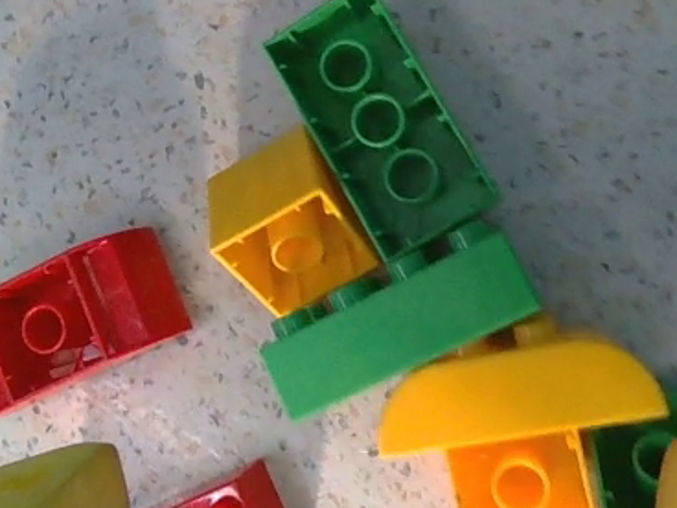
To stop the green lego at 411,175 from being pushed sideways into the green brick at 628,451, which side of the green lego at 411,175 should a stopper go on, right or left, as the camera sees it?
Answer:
right
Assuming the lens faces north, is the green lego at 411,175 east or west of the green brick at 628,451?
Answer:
west
